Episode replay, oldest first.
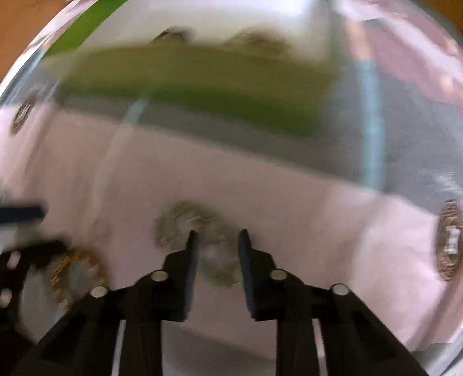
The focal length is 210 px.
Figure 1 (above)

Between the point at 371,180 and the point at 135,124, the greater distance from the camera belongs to the point at 135,124.
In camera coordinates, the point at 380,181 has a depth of 0.131m.
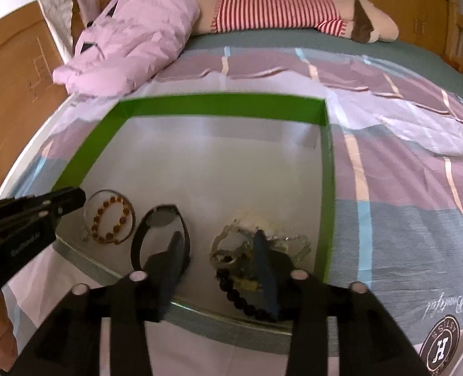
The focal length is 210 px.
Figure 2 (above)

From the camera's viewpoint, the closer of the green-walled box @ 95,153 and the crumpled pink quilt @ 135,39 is the green-walled box.
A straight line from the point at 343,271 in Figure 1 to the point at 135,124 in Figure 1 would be 0.199m long.
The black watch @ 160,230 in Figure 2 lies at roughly 0.201m from the camera.
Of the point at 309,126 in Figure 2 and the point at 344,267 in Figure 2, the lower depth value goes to the point at 344,267 in Figure 2.
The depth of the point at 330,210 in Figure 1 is 0.130m.
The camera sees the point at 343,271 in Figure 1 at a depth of 0.118m.
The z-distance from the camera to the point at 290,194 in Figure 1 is 0.135m.
